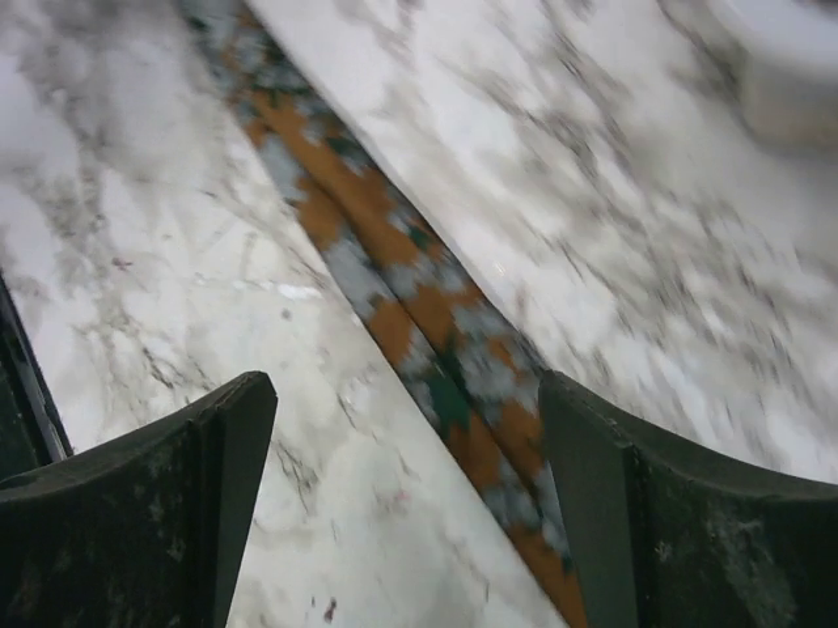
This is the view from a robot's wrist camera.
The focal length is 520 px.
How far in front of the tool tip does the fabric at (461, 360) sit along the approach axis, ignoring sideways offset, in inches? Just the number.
1.8
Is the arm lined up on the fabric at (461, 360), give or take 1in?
No
